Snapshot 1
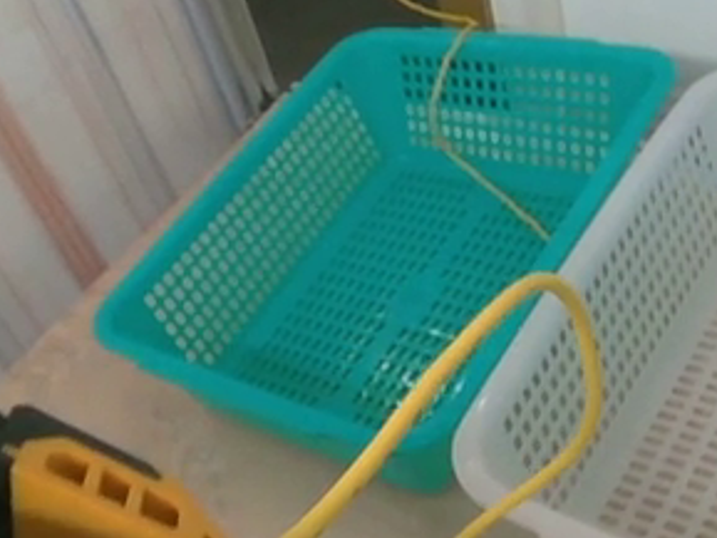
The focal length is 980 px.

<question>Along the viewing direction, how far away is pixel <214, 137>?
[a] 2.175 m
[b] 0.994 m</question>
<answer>[b]</answer>
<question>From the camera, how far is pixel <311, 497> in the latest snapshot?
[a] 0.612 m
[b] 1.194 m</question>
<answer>[a]</answer>
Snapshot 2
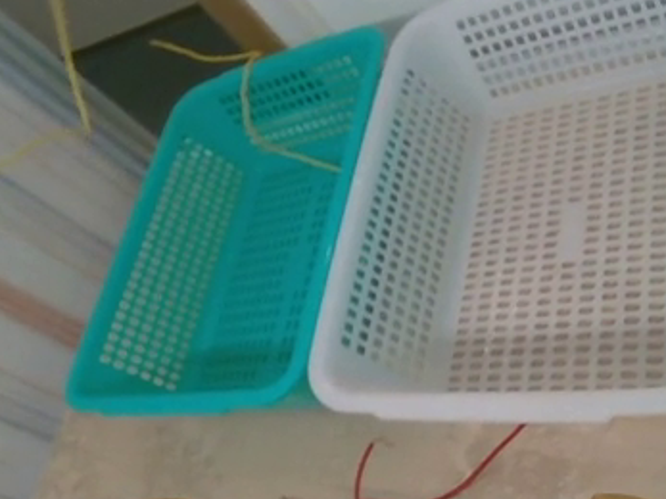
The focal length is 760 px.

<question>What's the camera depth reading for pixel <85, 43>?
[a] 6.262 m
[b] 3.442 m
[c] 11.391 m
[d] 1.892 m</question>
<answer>[b]</answer>
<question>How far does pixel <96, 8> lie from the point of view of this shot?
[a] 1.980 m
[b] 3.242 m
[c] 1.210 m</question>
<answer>[b]</answer>
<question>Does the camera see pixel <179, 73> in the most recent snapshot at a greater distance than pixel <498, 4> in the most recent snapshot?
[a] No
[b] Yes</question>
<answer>[b]</answer>
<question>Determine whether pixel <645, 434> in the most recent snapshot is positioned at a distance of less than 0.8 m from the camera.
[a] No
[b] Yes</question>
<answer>[b]</answer>
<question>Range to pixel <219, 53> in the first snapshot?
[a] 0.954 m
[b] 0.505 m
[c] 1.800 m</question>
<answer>[a]</answer>
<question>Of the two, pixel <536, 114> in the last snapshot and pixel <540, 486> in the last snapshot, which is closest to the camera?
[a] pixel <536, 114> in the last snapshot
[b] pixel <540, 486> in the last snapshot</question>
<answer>[b]</answer>
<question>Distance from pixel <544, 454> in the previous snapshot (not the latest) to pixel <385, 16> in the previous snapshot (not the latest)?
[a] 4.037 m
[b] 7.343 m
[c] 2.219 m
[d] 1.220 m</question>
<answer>[c]</answer>
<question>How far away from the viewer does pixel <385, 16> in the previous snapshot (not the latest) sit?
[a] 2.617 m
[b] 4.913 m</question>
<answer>[a]</answer>
